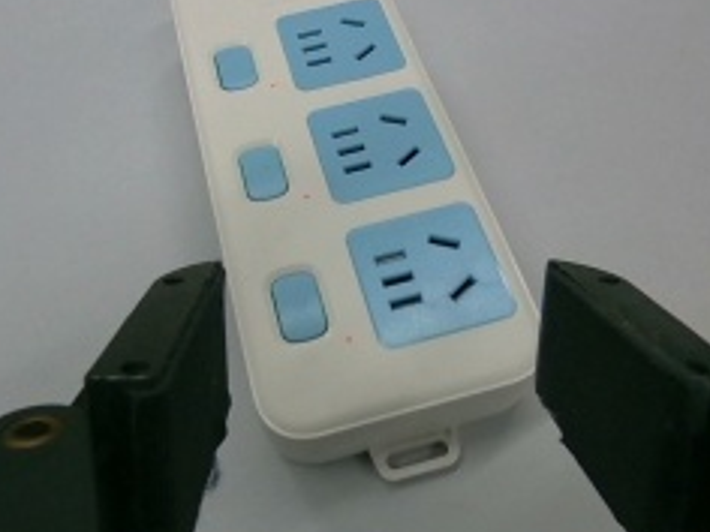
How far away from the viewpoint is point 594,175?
0.213 meters

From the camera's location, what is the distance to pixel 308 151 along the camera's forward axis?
0.183m

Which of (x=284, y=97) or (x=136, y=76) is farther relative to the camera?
(x=136, y=76)

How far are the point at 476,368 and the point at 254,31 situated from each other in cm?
12.9

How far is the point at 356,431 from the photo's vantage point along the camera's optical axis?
0.148 meters

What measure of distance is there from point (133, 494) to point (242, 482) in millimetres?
101

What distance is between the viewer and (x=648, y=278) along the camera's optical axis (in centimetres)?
19.4

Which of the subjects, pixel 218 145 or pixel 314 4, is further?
pixel 314 4

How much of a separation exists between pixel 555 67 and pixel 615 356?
17.8 centimetres

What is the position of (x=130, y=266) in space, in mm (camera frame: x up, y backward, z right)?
(0, -200, -70)

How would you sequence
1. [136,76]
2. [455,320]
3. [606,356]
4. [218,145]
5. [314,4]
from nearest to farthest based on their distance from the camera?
1. [606,356]
2. [455,320]
3. [218,145]
4. [314,4]
5. [136,76]

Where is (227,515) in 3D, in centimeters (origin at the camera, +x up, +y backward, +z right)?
(-6.3, -16.4, -3.2)

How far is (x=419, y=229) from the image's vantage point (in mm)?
169

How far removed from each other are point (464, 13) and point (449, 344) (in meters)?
0.153

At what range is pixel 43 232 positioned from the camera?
207 mm

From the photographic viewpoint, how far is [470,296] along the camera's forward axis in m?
0.159

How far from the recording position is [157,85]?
0.238 meters

